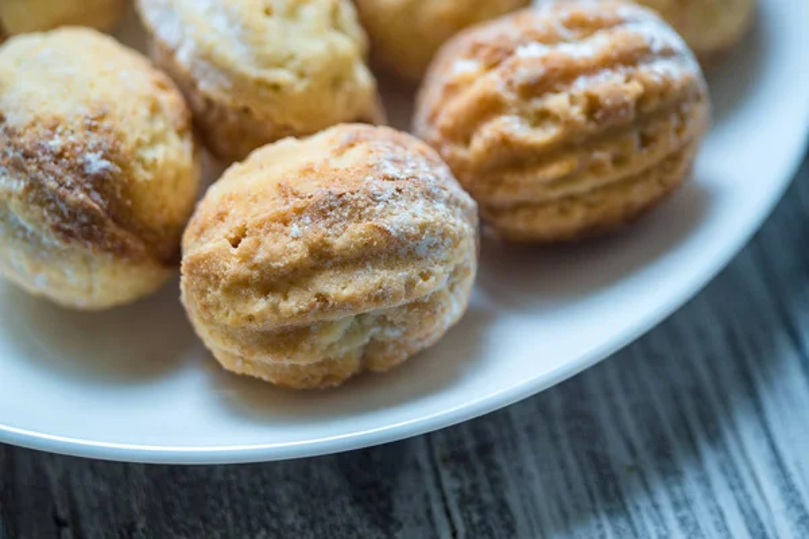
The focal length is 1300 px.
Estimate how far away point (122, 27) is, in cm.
22.9
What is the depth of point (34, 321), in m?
0.195
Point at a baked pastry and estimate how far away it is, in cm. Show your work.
Location: (329, 256)
Endpoints: (186, 310), (472, 202)
Span in the image = sqrt((472 - 186)^2 + (310 - 202)^2) = 306 px
Real span ≈ 4.1 cm
Distance from the camera = focal length * real span / span in the image = 1300 * 4.1 / 306 = 17.4 cm
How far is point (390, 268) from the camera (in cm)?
17.2
